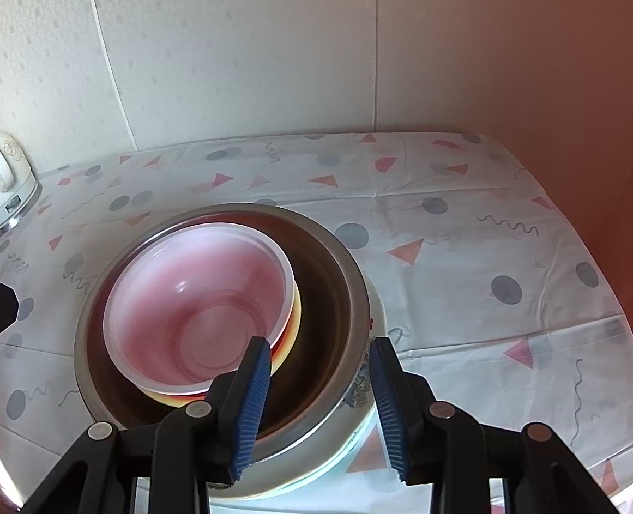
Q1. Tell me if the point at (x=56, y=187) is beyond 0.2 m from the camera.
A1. Yes.

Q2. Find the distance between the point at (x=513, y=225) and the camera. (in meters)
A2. 0.306

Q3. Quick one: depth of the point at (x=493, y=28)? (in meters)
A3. 0.372

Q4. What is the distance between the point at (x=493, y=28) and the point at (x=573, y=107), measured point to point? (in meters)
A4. 0.252

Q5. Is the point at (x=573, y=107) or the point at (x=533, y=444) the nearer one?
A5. point at (x=533, y=444)

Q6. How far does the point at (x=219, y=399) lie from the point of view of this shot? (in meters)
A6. 0.084

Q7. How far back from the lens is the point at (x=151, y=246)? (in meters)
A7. 0.205

